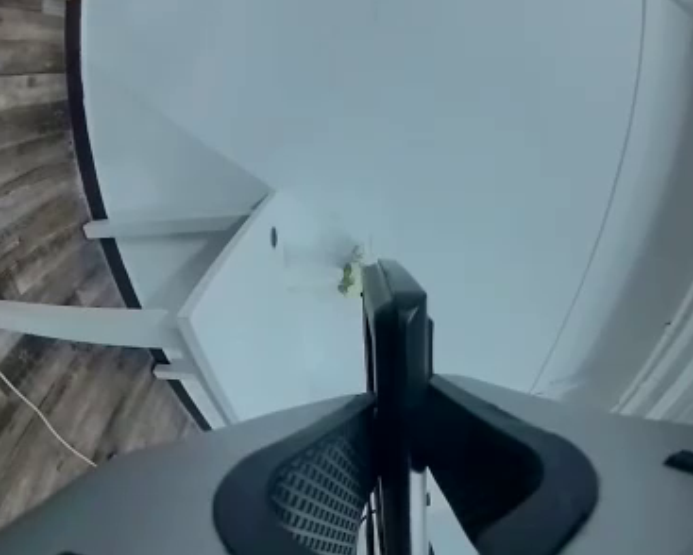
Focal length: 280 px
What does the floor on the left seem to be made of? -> Wood or wood-look planks
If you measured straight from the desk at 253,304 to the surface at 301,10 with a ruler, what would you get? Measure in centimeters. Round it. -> 86 cm
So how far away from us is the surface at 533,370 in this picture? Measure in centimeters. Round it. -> 165 cm
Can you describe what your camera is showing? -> A gripper with dark fingers is in front of a white desk-like piece of furniture with a small green plant-like item on it, beside pale walls and a brown plank floor.
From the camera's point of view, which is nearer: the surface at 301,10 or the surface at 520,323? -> the surface at 301,10
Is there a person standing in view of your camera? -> No, nobody is visible.
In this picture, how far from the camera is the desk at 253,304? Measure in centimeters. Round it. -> 74 cm
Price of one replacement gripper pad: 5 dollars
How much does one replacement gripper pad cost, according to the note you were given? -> One replacement gripper pad costs 5 dollars.
